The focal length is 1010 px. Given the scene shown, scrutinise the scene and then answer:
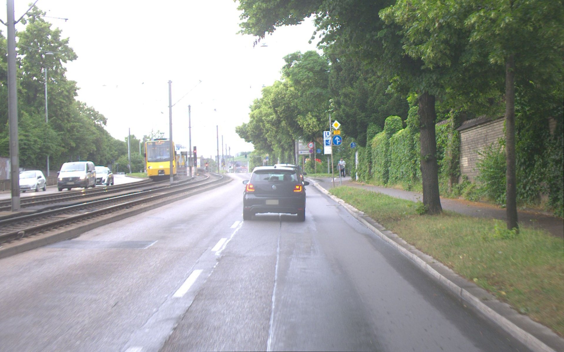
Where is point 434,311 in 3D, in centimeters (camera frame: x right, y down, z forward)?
(156, 140, 1020)

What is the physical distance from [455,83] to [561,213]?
542 centimetres

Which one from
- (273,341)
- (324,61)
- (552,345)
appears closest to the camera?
(552,345)

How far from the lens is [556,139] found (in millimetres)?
23511

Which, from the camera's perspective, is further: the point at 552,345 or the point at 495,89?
the point at 495,89

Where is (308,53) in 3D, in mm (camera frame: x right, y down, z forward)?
(2100, -8766, 74327)

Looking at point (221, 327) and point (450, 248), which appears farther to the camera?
point (450, 248)

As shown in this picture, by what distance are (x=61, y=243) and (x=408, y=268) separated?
661 centimetres

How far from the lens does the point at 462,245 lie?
15109mm

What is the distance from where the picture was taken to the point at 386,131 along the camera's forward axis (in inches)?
2240

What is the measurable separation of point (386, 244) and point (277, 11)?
266 inches

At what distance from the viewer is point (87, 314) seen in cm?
975

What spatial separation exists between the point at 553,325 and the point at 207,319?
315 centimetres

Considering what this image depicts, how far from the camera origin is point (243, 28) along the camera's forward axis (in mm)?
22673

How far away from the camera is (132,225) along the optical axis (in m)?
22.3

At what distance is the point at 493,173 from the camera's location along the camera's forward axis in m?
29.2

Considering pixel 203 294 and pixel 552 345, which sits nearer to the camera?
pixel 552 345

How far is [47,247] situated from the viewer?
16843mm

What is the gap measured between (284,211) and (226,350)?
17.4 m

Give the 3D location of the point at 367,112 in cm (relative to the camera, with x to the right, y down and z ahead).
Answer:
(523, -358, 6021)

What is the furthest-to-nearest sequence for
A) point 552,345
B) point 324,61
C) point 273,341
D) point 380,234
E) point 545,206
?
point 324,61, point 545,206, point 380,234, point 273,341, point 552,345

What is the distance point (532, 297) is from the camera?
9.80 m

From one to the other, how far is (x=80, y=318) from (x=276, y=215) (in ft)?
56.4
